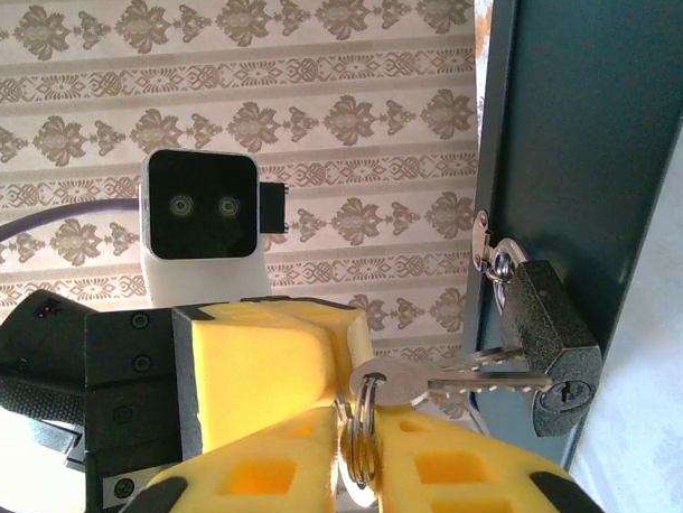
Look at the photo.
* **the key at (x=482, y=382) distance from the padlock at (x=554, y=327):** 2.2cm
* **larger camera distance the surface at (x=84, y=106) or the dark blue box at (x=593, y=124):** the surface at (x=84, y=106)
* **the dark blue box at (x=593, y=124) distance from the surface at (x=405, y=388):** 6.9cm
* **the key at (x=482, y=382) range from camera:** 10.0cm
* **farther from viewpoint the padlock at (x=554, y=327) vs the hasp at (x=482, y=238):** the hasp
* **spatial distance the surface at (x=525, y=354) to the hasp at (x=482, y=238):** 6.0cm
